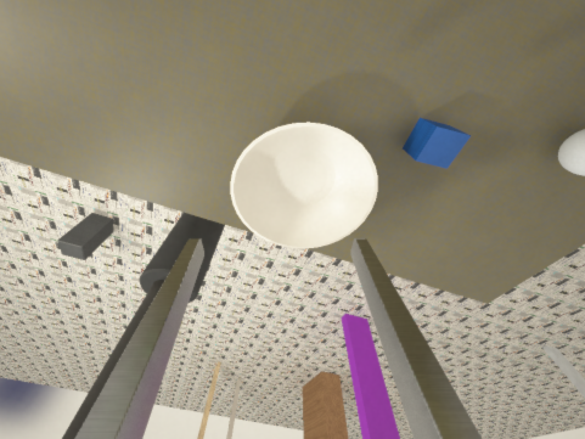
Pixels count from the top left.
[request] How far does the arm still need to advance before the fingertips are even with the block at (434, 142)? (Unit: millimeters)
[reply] Approximately 90 millimeters.
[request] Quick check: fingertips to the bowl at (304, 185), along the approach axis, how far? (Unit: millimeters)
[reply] Approximately 121 millimeters.
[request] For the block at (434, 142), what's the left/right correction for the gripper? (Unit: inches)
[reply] Right by 5.1 inches.
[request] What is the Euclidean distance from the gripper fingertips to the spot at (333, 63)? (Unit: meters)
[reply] Approximately 0.157 meters.
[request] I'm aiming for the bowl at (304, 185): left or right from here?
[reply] Right.
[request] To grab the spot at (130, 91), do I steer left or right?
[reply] Left.
